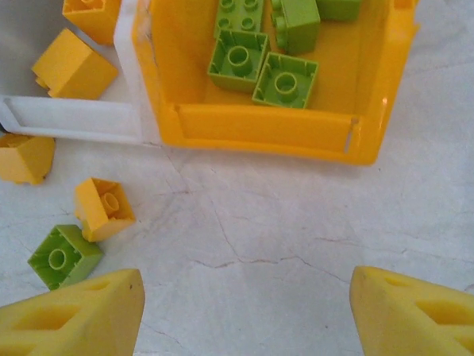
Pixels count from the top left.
Query: Which way should the yellow lego at pixel x=71, y=69 slide to reach the farther side edge of the photo, left or right?
Result: Right.
Query: Which side edge of the image, right or left, would the yellow lego at pixel x=71, y=69 reach if pushed sideways along the longest route out?
Result: Right.
